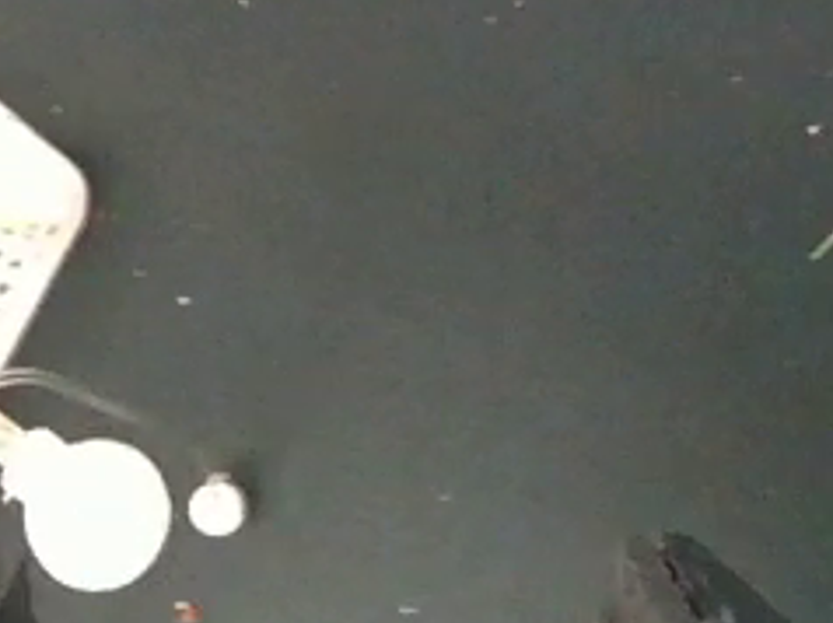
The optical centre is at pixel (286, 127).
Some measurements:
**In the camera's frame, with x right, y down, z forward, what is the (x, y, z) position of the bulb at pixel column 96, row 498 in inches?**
[-2.3, 4.6, 16.9]

